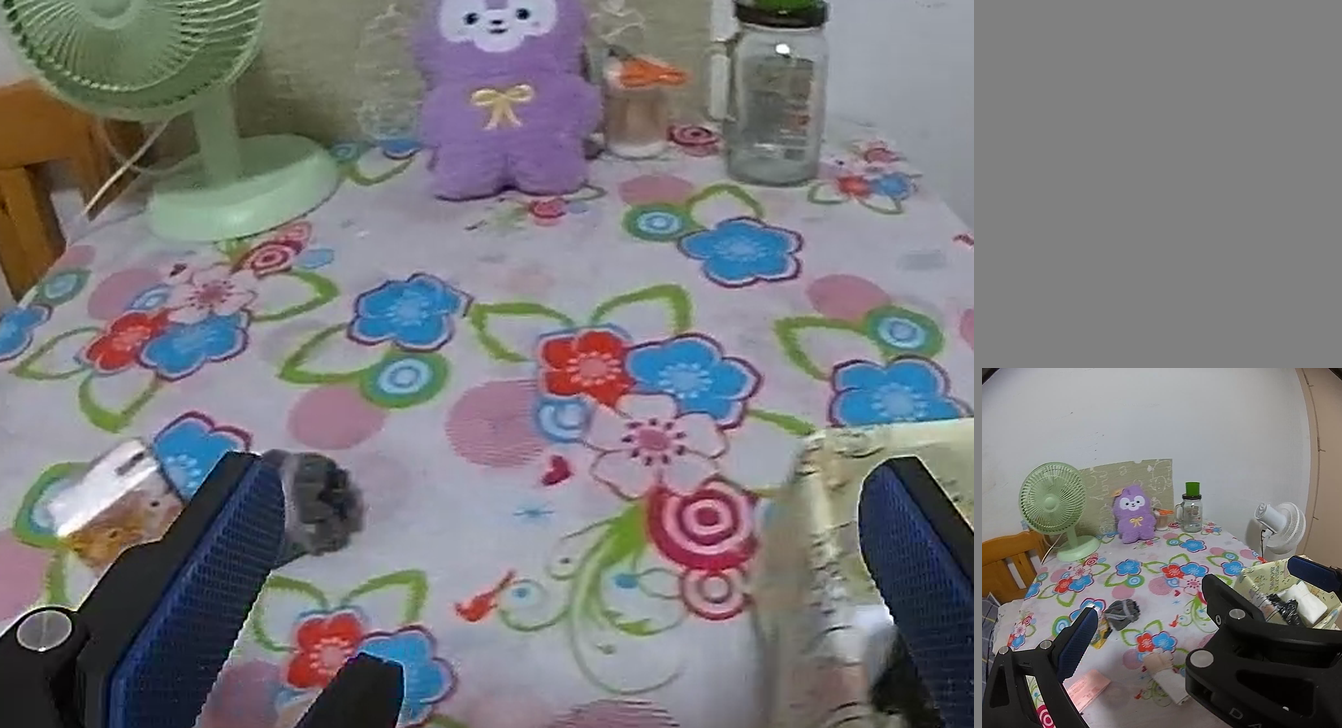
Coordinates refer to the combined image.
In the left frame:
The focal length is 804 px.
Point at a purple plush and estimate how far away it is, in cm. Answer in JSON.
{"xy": [504, 67], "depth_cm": 58.4}
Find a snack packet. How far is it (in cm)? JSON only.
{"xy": [115, 502], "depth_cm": 24.9}
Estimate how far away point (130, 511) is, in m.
0.255
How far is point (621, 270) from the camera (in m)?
0.509
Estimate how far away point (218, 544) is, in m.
0.089
